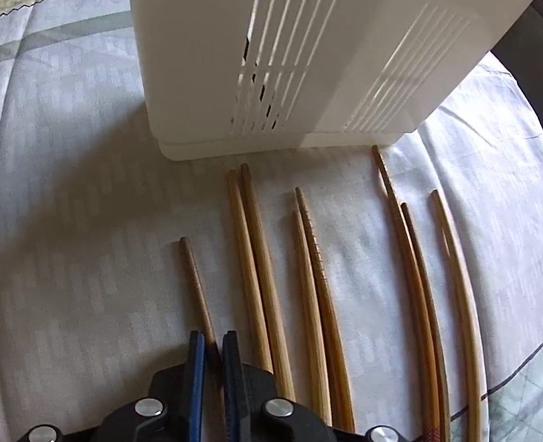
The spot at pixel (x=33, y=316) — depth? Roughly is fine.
The camera is 0.11m from the spot at pixel (x=33, y=316).

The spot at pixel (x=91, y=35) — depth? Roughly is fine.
The camera is 0.17m from the spot at pixel (x=91, y=35).

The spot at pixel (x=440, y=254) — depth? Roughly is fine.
The camera is 0.16m from the spot at pixel (x=440, y=254).

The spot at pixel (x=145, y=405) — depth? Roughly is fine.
The camera is 0.07m from the spot at pixel (x=145, y=405).

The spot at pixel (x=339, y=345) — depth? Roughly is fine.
The camera is 0.13m from the spot at pixel (x=339, y=345).

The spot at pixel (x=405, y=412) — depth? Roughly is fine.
The camera is 0.13m from the spot at pixel (x=405, y=412).

